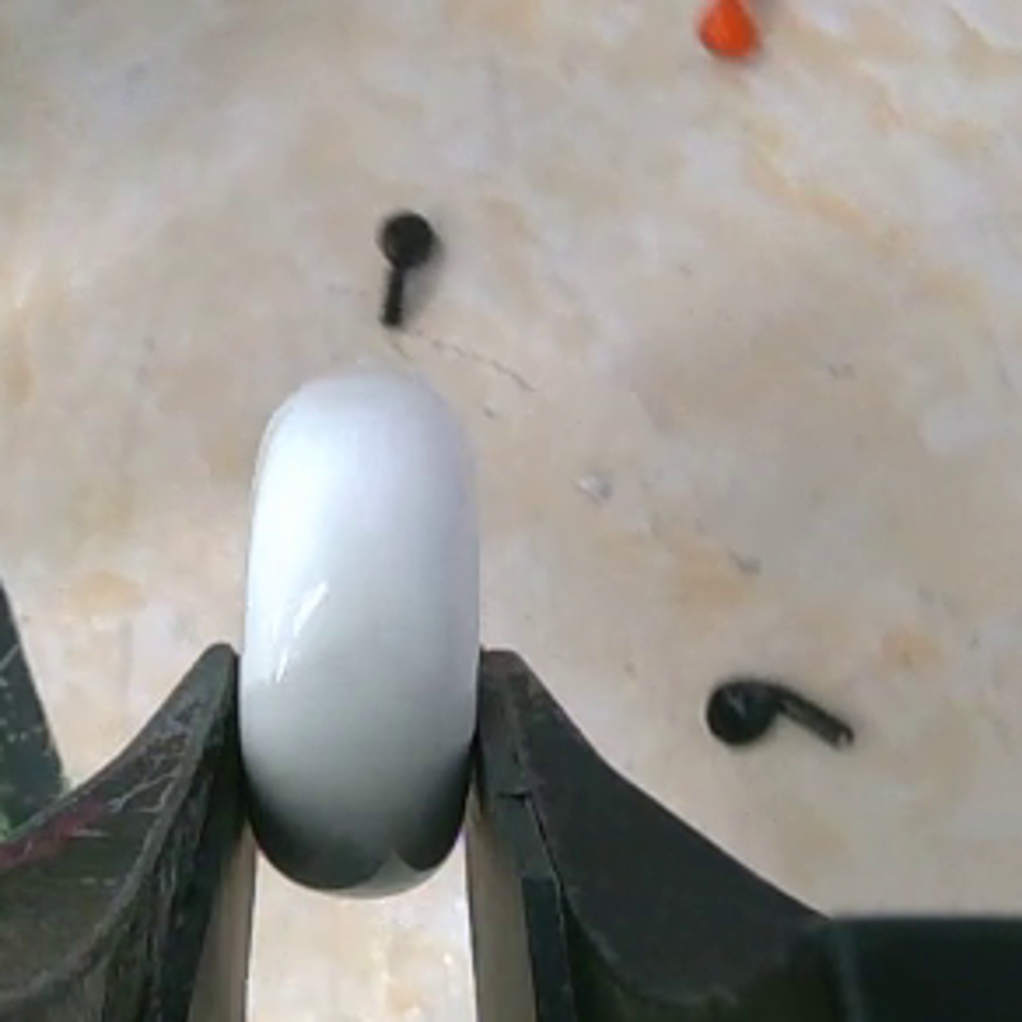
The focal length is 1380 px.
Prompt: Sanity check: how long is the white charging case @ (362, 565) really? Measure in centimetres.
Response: Roughly 4.6 centimetres at its longest.

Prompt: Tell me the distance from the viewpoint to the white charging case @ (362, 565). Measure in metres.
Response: Depth: 0.109 metres.

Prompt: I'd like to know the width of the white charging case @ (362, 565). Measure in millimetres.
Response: Roughly 19 millimetres.

